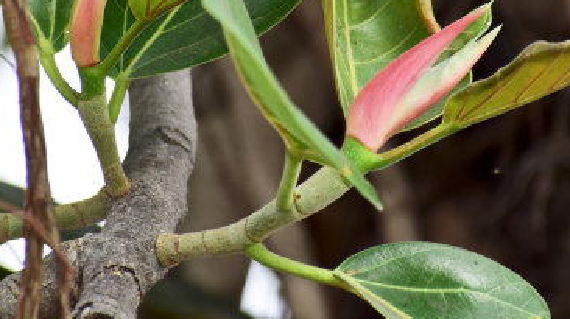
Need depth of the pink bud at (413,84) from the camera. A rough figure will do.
Somewhere near 610 mm.

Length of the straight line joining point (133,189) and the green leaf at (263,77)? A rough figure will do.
Just about 198 mm.

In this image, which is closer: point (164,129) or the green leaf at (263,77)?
The green leaf at (263,77), I think.

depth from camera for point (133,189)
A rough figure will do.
Roughly 689 mm from the viewpoint.

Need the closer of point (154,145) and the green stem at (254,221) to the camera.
The green stem at (254,221) is closer to the camera.

